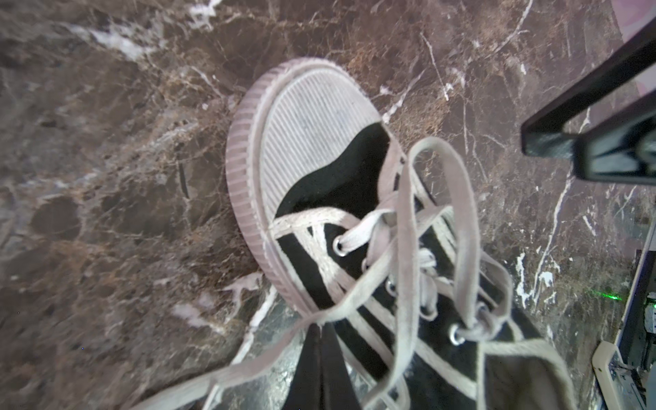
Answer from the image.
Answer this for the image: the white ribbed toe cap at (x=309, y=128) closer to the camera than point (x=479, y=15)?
yes
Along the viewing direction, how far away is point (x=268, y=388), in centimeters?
roughly 12.8 centimeters
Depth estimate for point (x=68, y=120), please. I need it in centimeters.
roughly 10.0 centimeters
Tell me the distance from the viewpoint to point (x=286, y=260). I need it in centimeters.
roughly 10.0 centimeters
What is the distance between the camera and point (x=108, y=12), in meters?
roughly 0.107 meters
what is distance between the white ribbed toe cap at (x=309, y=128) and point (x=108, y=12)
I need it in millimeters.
roughly 107 millimeters
